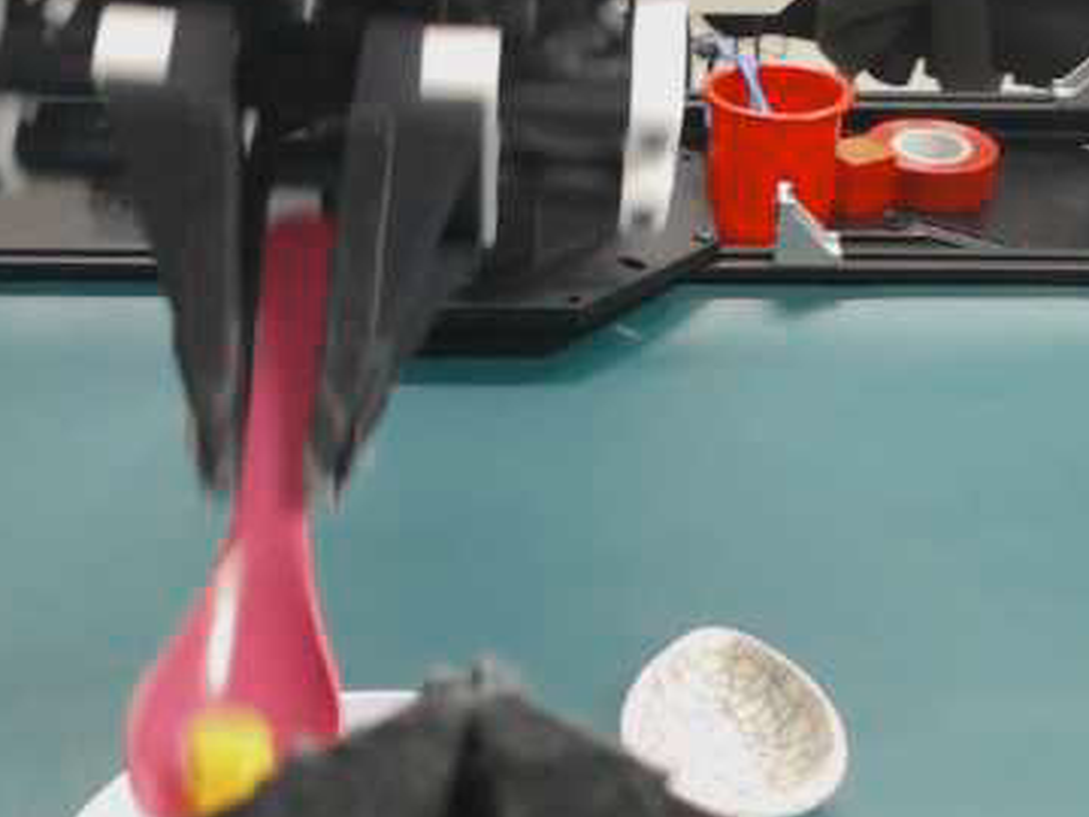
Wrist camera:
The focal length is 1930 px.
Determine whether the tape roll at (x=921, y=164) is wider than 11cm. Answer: No.
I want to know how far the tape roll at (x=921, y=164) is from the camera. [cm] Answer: Around 83.4cm.
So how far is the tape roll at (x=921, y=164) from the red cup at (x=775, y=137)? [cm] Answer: Around 8.2cm.
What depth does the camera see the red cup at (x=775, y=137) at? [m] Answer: Around 0.791m.
